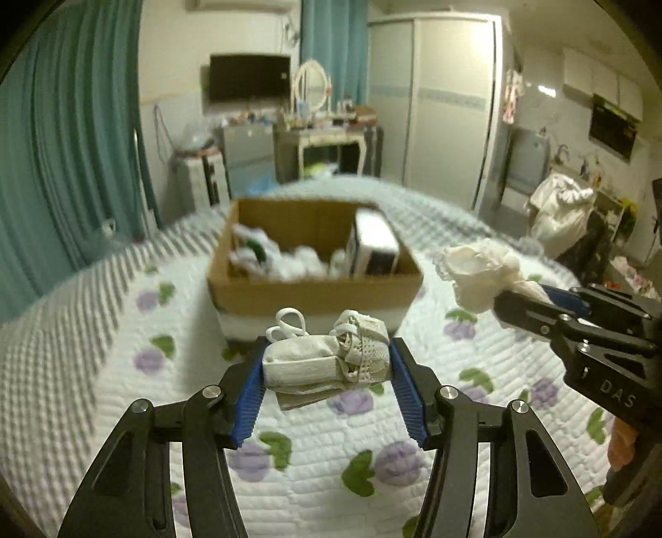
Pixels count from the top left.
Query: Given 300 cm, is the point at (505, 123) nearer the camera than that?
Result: yes
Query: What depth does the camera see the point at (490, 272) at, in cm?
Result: 11.5 cm
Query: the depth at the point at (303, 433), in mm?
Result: 216 mm
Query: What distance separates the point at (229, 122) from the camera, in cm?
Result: 148.8 cm
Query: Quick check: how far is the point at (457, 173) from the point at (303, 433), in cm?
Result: 239.2 cm
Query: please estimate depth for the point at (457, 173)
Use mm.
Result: 1963 mm
